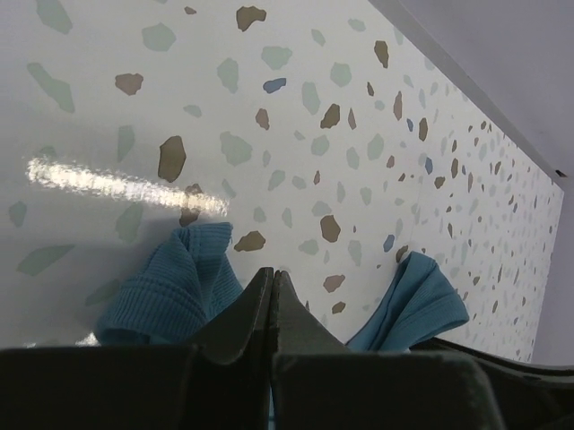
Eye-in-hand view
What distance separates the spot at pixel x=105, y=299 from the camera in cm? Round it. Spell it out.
Fourteen centimetres.

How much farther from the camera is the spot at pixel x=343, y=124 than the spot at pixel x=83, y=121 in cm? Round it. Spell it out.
Nine centimetres.

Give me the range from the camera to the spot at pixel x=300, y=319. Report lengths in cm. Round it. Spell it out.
Nine centimetres.

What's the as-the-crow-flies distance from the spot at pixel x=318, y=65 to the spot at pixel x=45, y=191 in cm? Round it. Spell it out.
Fifteen centimetres.

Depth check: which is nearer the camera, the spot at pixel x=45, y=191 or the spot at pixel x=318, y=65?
The spot at pixel x=45, y=191.

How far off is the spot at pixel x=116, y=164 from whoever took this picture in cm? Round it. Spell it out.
Fourteen centimetres.

